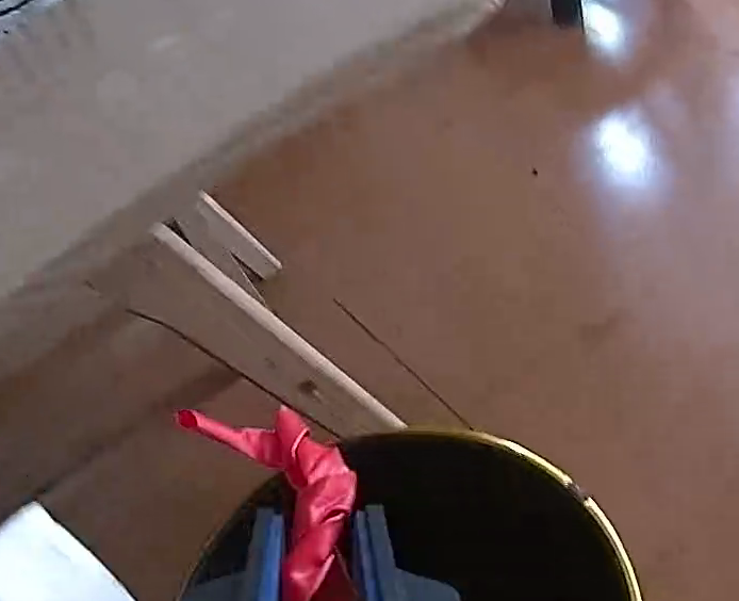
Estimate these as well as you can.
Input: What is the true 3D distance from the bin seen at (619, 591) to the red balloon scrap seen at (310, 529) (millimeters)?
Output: Around 234 mm.
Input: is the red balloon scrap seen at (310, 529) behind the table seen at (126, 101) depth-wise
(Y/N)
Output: N
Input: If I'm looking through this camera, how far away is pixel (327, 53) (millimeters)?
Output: I'd estimate 277 mm.
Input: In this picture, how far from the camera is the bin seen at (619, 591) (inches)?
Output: About 11.2 in.
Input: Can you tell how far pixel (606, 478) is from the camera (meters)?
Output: About 0.593 m.
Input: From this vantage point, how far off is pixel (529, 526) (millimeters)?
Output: The camera is 353 mm from pixel (529, 526).
